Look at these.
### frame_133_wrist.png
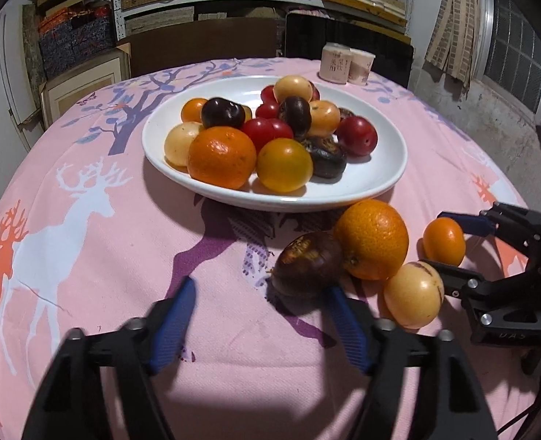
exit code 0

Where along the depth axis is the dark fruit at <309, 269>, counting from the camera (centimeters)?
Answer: Roughly 10cm
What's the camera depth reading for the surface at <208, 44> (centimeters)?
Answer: Roughly 91cm
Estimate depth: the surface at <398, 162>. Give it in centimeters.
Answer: Roughly 16cm
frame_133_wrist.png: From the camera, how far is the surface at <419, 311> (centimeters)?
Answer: Roughly 9cm
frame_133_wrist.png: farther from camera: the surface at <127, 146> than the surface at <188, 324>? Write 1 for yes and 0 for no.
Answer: 1
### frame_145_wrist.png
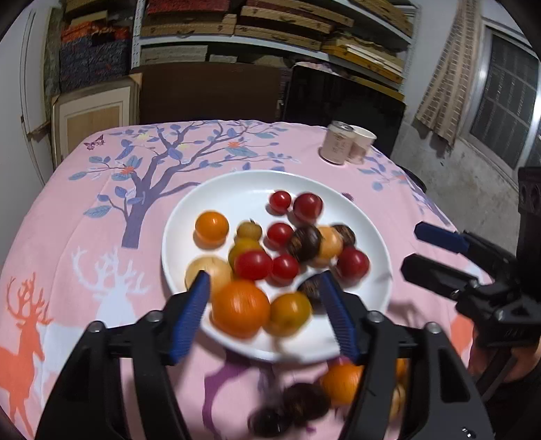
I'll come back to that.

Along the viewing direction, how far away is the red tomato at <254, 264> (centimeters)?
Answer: Roughly 17cm
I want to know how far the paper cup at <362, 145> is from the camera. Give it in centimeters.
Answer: Roughly 46cm
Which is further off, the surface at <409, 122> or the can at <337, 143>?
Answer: The surface at <409, 122>
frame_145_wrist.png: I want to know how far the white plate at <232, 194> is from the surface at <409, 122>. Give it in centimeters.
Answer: Roughly 177cm
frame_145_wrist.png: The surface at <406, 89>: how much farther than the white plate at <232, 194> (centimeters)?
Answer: Roughly 99cm
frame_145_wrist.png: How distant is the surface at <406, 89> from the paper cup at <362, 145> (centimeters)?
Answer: Roughly 153cm
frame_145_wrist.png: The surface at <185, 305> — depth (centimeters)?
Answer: Roughly 8cm
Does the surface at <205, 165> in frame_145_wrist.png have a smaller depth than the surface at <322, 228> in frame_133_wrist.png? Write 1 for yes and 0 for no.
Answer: 0
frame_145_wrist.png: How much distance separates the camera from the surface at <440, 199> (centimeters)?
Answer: Roughly 121cm
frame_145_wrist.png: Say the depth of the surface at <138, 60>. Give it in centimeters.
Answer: Roughly 79cm
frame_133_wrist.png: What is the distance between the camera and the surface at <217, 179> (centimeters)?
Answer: Roughly 13cm
